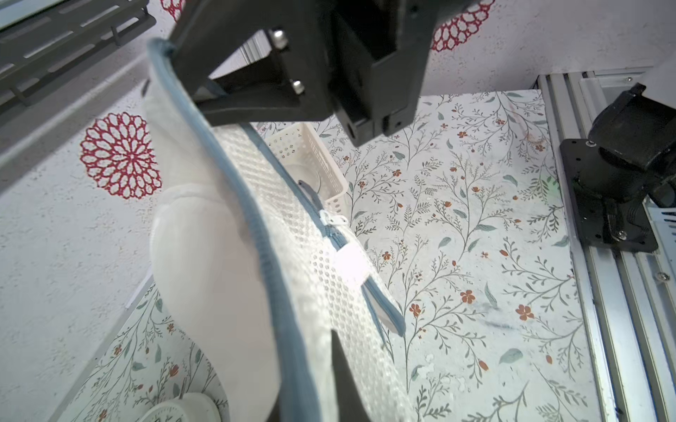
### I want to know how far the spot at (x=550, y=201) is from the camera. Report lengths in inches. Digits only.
15.0

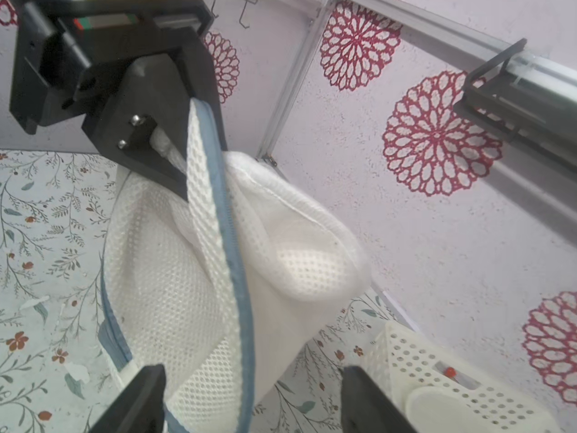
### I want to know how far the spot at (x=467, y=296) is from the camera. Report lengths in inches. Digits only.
23.2

